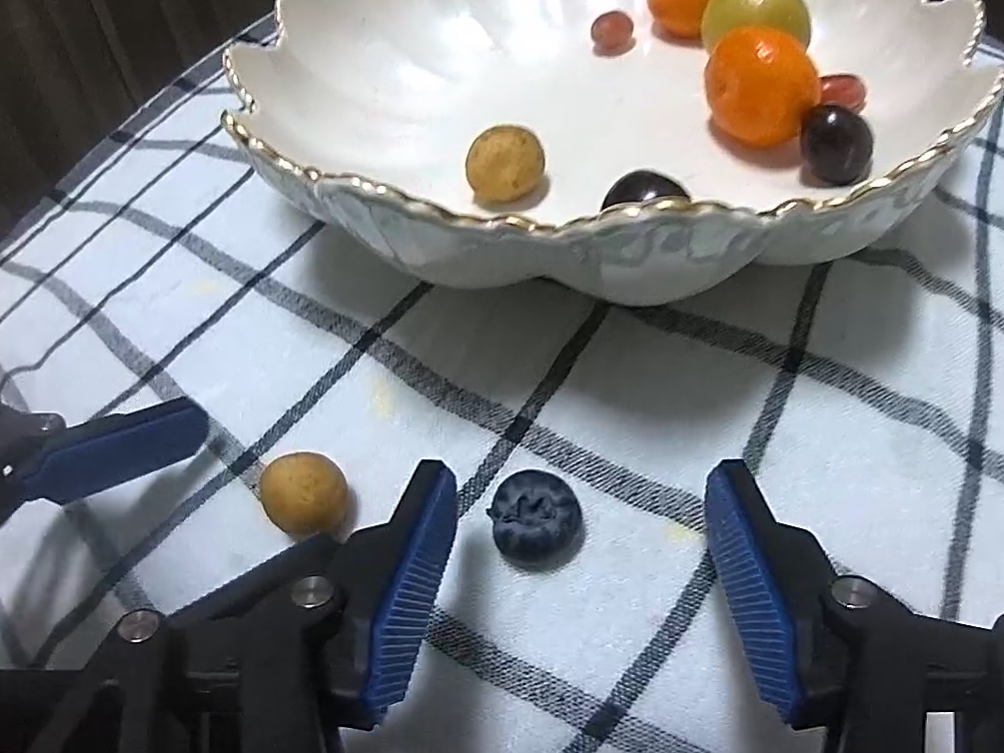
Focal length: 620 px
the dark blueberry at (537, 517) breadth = 2 cm
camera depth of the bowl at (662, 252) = 12 cm
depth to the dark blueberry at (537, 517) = 13 cm
